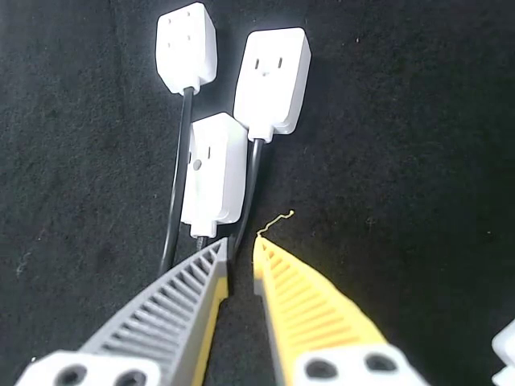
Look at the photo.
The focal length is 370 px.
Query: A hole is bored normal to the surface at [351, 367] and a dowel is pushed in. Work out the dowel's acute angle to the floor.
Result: 38°.
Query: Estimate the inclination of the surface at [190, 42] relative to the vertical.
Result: 87°.
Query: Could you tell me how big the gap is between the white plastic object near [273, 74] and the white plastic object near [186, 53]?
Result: 1.9 cm.
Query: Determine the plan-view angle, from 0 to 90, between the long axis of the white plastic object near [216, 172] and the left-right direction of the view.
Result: 86°.
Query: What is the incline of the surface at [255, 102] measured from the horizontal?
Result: 7°.
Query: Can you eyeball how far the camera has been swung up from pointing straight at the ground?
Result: 25°.
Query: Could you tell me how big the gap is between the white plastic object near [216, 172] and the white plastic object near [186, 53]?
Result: 2.4 cm.
